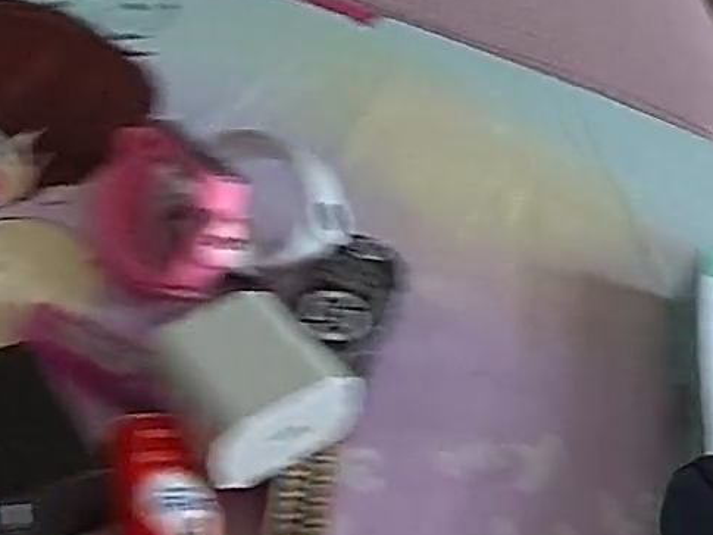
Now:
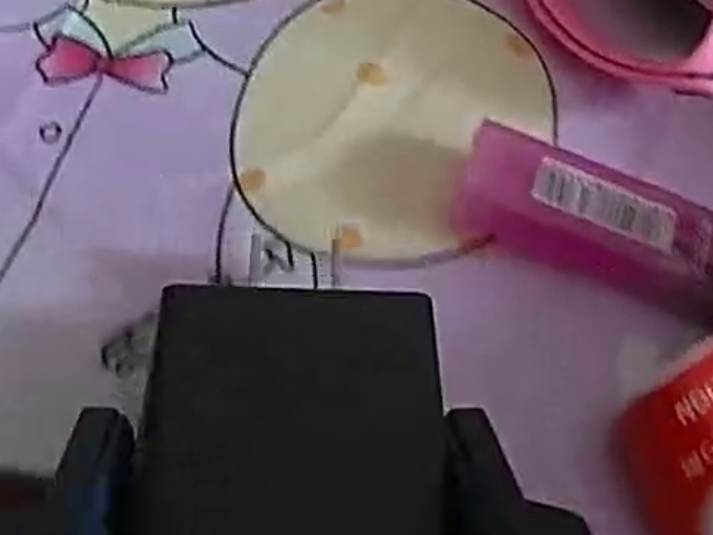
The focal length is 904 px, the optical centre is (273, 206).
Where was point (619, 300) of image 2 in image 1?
[100, 404]
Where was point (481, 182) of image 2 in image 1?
[30, 330]
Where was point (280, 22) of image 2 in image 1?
out of view
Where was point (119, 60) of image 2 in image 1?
out of view
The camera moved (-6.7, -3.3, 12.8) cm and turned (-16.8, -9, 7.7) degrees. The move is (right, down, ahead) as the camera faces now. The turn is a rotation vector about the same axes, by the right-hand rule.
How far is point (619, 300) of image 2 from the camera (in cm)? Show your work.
In image 1: (100, 404)
Lens distortion: too large to triangulate
Depth by eye ≈ 14.8 cm
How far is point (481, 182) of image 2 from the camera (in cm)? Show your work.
In image 1: (30, 330)
Lens distortion: too large to triangulate
Depth by eye ≈ 15.2 cm
